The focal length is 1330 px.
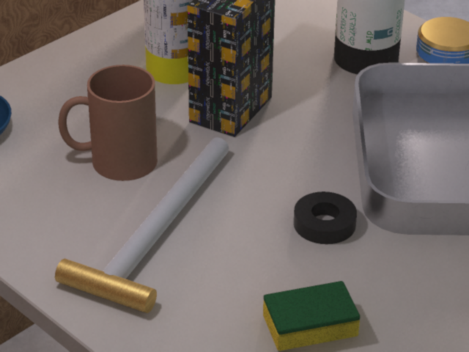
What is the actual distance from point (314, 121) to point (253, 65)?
0.372ft

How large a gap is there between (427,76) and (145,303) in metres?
0.540

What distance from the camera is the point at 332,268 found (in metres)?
1.464

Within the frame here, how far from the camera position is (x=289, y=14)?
1.891 meters

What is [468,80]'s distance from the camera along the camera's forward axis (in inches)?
67.64

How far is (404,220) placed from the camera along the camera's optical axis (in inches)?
59.04

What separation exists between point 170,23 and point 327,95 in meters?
0.225

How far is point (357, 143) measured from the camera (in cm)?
161.6

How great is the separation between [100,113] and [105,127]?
1.9 cm

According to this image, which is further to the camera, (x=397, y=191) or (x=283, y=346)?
(x=397, y=191)

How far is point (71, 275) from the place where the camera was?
1419 millimetres

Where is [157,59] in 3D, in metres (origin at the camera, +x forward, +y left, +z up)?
(1.730, 0.100, 0.151)

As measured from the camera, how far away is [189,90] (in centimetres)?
164.8

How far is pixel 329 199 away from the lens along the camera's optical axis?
5.021 ft

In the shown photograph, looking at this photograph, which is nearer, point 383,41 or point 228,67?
point 228,67

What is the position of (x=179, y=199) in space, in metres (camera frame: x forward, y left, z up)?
(1.522, 0.063, -0.026)

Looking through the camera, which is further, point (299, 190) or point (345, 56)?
point (345, 56)
